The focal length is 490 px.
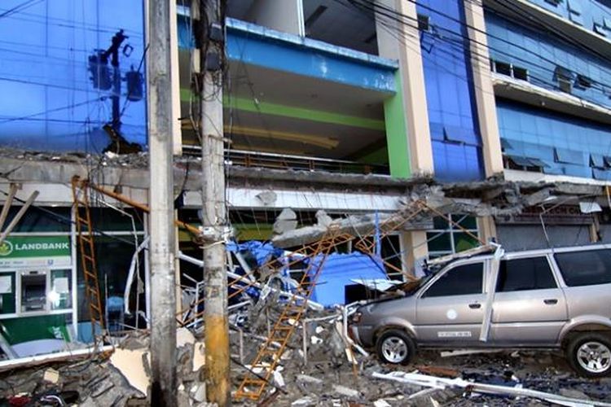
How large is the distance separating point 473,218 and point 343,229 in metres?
7.24

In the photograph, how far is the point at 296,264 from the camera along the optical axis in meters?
12.6

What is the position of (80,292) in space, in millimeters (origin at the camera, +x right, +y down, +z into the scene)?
(-4843, 1918, 10602)

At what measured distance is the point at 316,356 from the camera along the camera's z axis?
28.9 ft

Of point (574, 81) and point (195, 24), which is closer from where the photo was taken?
point (195, 24)

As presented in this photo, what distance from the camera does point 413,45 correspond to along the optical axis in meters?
16.8

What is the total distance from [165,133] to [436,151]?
1220 cm

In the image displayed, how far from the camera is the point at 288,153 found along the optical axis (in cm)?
2022

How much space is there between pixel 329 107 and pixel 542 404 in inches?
513

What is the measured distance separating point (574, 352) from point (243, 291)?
20.9 ft

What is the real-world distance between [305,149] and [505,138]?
8.17 m

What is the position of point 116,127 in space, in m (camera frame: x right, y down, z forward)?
(-4.42, -1.78, 11.50)

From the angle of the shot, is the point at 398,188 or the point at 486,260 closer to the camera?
the point at 486,260

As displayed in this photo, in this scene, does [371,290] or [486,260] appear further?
[371,290]

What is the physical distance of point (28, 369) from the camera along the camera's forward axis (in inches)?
296

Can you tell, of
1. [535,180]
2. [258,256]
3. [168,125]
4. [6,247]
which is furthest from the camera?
[535,180]

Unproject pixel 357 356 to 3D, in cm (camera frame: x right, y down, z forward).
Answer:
(95, 281, 908)

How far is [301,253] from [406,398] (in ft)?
18.1

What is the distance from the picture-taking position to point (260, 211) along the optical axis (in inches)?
540

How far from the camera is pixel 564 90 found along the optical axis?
77.5 feet

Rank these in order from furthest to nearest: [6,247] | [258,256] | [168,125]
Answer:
[258,256] → [6,247] → [168,125]

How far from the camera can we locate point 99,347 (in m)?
7.87

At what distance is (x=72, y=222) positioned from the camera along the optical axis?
1072 cm
